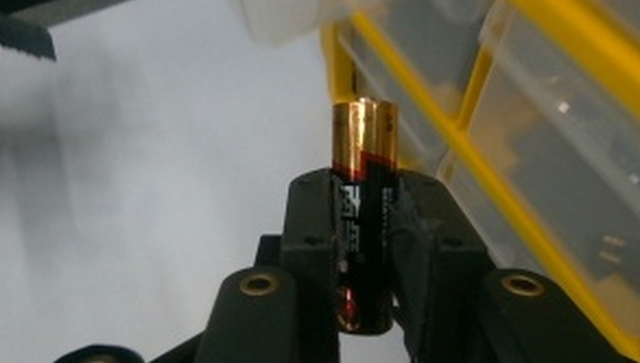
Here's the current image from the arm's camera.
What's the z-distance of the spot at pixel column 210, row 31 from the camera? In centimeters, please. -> 46.1cm or so.
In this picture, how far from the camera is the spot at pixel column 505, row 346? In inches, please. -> I'd estimate 2.3in.
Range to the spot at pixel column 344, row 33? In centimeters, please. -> Around 31.3cm.
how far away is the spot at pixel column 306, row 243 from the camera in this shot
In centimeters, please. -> 7.1cm.
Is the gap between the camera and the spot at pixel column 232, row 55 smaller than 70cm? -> Yes
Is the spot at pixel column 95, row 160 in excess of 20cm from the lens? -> Yes
